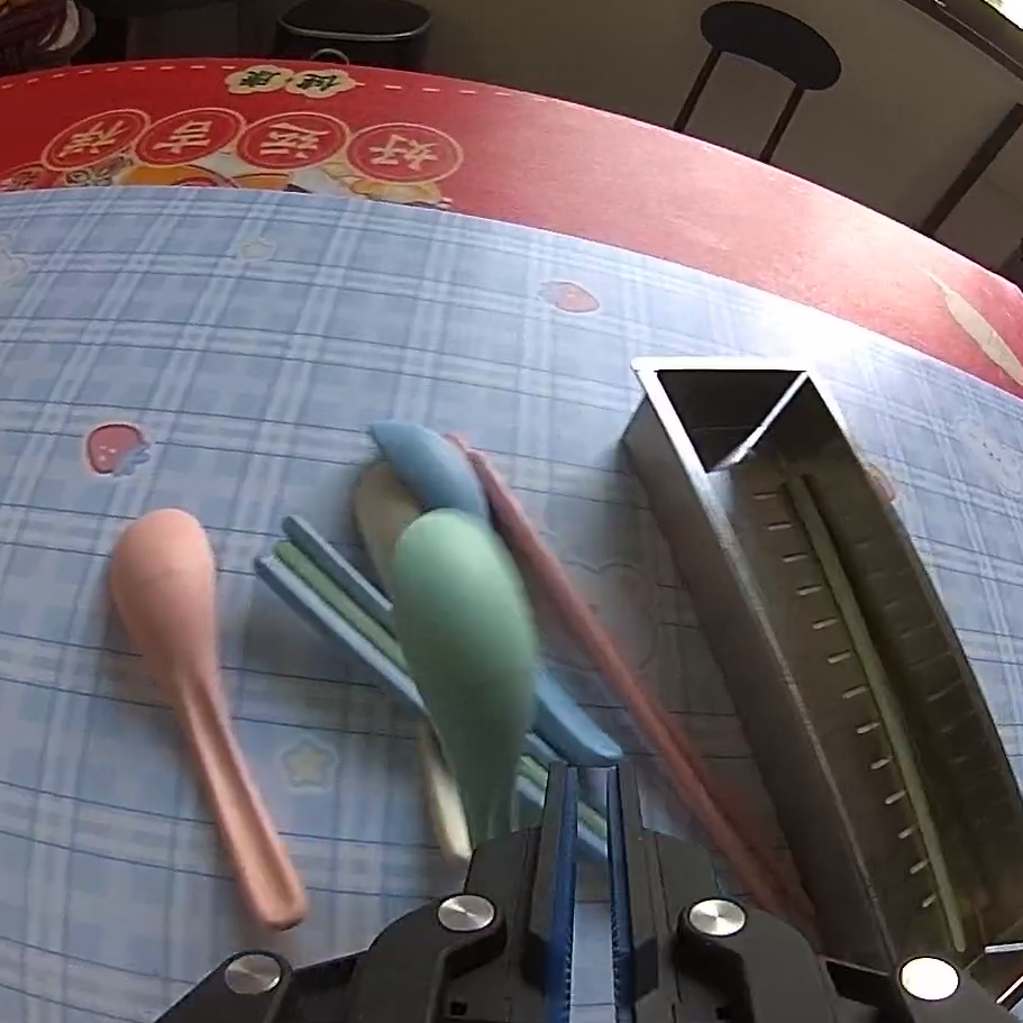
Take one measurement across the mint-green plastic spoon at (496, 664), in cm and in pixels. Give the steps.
Physical size ≈ 2.6 cm
Edges: (419, 689), (538, 651)
Size in pixels = √((538 - 419)² + (689 - 651)²) = 125 px
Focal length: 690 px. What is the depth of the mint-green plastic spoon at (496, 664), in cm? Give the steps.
Distance = focal length × physical size / size in pixels = 690 × 2.6 / 125 = 14.4 cm
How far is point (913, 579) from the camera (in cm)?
26.0
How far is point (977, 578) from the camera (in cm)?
33.4
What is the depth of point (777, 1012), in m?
0.064
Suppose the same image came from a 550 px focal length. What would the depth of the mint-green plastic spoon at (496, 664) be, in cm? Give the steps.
Distance = focal length × physical size / size in pixels = 550 × 2.6 / 125 = 11.4 cm
